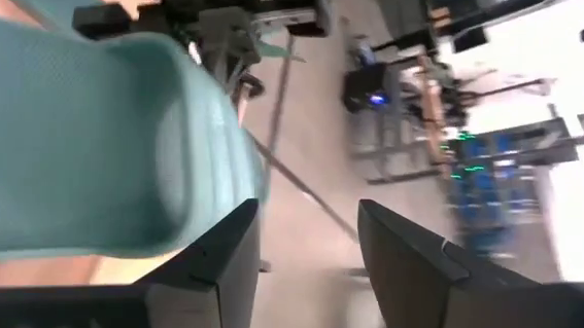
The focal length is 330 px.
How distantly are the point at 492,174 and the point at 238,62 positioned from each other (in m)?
5.32

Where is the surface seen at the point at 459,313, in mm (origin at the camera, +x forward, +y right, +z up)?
(59, 29, -26)

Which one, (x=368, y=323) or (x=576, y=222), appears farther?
(x=576, y=222)

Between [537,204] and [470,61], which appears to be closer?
[470,61]

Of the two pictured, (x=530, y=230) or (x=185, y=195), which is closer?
(x=185, y=195)

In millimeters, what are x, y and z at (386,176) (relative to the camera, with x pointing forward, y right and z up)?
(3850, 1075, -138)

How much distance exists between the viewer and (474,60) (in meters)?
4.07

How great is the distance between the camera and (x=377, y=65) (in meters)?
3.61

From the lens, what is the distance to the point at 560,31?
14.422 ft

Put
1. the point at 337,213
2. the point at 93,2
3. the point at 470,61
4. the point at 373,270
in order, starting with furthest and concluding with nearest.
the point at 470,61 > the point at 337,213 > the point at 93,2 > the point at 373,270

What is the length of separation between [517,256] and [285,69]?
4226mm

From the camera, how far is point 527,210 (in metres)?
4.62

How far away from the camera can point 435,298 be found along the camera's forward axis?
0.07 meters

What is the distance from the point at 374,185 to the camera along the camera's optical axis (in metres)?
4.00

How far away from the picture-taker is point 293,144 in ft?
8.62

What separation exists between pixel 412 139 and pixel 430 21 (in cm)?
151.1

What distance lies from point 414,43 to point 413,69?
0.61 meters

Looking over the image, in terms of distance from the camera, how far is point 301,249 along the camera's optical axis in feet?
8.06

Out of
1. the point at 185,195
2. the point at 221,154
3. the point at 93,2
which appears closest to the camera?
the point at 185,195

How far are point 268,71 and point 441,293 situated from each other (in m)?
2.57

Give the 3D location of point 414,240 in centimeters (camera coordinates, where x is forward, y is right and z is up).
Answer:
(7.8, 2.8, -1.7)

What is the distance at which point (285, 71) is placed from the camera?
2746 millimetres

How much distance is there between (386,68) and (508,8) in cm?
248.2
